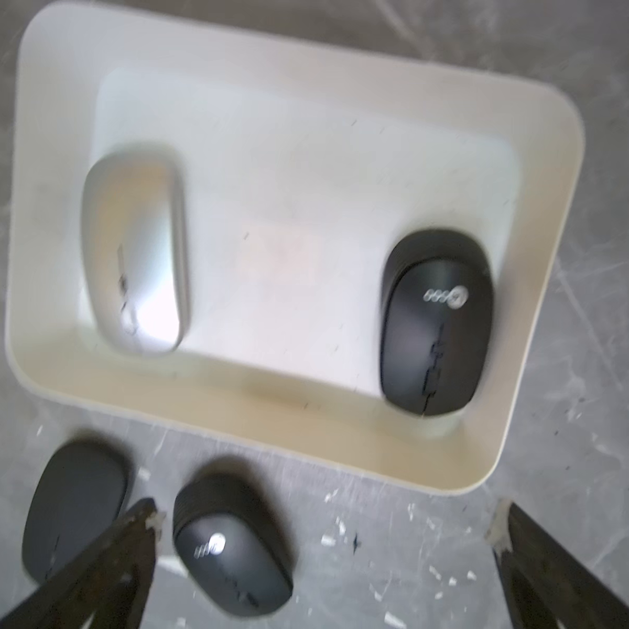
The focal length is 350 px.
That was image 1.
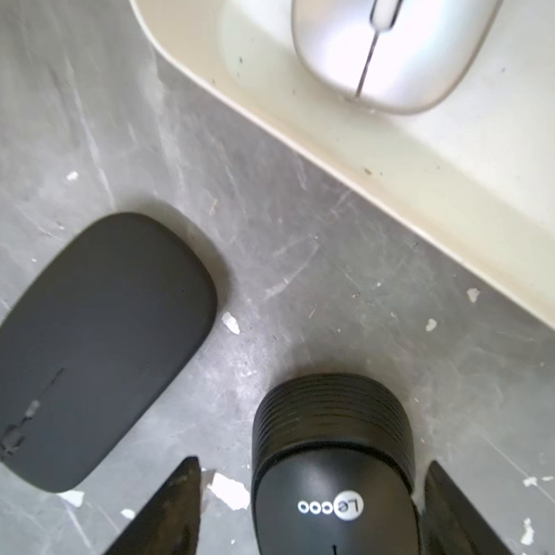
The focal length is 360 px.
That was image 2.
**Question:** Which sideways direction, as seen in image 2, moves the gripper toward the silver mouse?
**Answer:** right

